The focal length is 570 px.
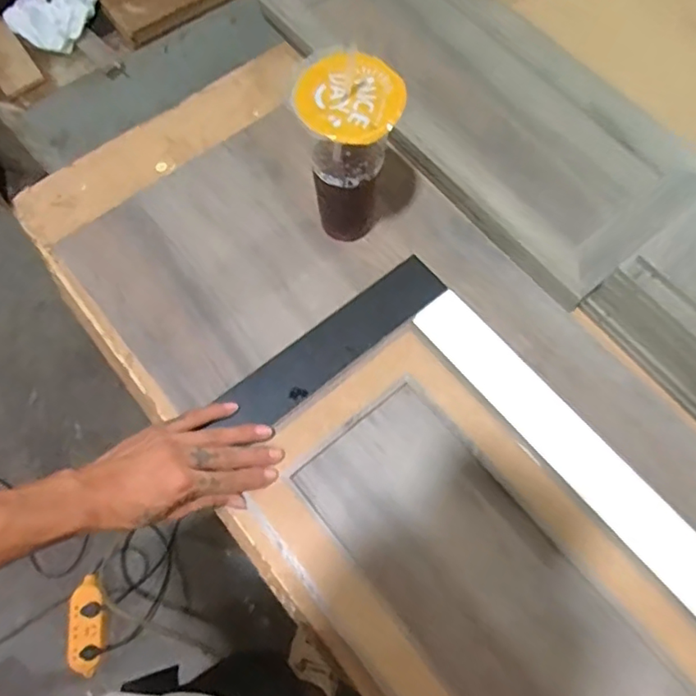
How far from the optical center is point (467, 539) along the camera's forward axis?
0.496 meters

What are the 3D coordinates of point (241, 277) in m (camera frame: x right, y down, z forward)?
(-0.113, -0.076, 0.608)

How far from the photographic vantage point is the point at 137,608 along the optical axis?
1225 mm

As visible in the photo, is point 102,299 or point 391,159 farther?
point 391,159

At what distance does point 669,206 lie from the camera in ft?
1.932

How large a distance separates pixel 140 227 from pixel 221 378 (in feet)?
0.675

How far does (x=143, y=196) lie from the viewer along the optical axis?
0.643 metres

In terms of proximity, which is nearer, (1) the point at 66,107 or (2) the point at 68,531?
(2) the point at 68,531

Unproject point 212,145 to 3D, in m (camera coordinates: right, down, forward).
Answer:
(-0.156, -0.233, 0.658)

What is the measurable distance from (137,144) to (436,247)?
36.0 cm

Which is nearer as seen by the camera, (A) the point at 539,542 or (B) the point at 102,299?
(A) the point at 539,542

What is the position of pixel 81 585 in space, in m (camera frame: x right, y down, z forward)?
(-0.571, 0.509, 1.223)

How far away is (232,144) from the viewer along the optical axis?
663 mm

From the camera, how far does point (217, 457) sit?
48.5 cm

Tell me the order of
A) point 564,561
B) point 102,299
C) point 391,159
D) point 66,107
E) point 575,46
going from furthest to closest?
point 66,107 > point 575,46 > point 391,159 > point 102,299 > point 564,561

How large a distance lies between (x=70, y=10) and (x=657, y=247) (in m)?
1.475

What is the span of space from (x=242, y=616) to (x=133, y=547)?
287mm

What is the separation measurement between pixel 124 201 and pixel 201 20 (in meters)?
1.059

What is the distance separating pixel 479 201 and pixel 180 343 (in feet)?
1.103

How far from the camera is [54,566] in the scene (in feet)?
4.088

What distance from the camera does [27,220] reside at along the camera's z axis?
616 millimetres

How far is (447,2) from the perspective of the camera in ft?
2.240

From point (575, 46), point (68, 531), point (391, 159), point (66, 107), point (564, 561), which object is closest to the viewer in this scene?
point (68, 531)
